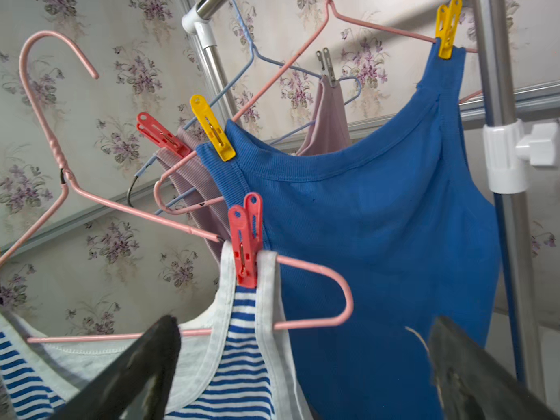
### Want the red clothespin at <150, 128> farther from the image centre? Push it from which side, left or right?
Right.

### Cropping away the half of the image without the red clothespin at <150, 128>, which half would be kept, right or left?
Left.

